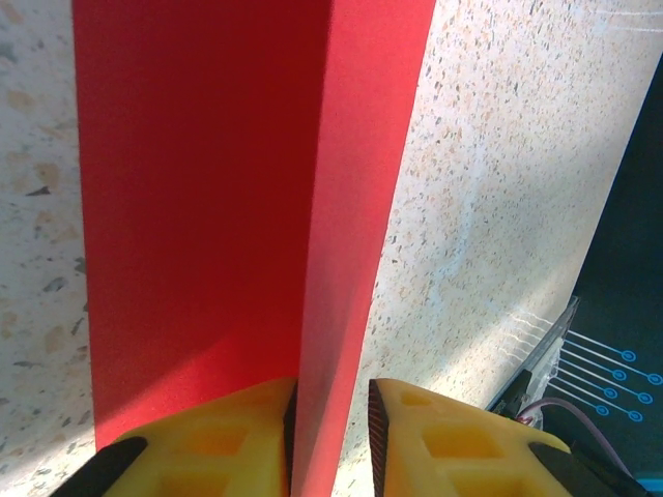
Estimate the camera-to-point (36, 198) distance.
6.5 cm
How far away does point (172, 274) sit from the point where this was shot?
8.2 cm
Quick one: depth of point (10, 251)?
6.5 cm
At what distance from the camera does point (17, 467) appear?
7.8 cm
